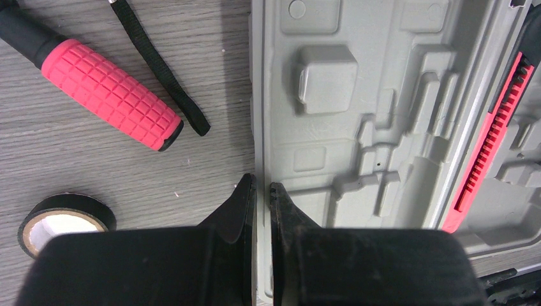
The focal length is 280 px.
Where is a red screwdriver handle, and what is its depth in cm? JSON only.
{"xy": [92, 81], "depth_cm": 10.6}
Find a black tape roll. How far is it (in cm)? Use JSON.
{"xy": [70, 213], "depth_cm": 13.9}
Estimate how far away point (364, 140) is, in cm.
15.9
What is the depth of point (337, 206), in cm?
16.8
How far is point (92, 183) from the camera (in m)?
0.147
